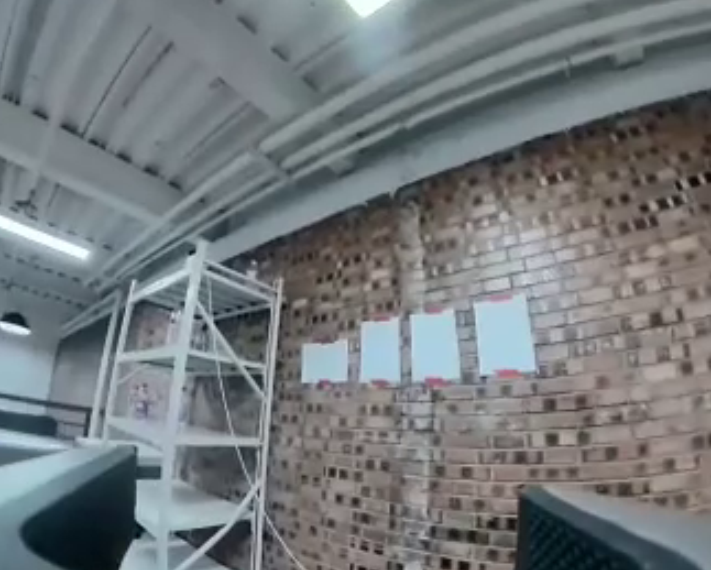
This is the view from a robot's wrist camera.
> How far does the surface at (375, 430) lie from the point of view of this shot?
Roughly 1.40 m from the viewpoint.
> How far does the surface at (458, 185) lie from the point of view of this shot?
Roughly 1.58 m from the viewpoint.
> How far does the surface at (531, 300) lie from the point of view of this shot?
Roughly 1.23 m from the viewpoint.
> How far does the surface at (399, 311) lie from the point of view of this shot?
Roughly 1.54 m from the viewpoint.
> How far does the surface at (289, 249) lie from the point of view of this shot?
Roughly 2.15 m from the viewpoint.
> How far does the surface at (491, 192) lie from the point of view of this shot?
Roughly 1.47 m from the viewpoint.
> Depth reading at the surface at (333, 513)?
Depth: 1.34 m.
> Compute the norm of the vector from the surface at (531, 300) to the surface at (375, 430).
Around 0.85 m.
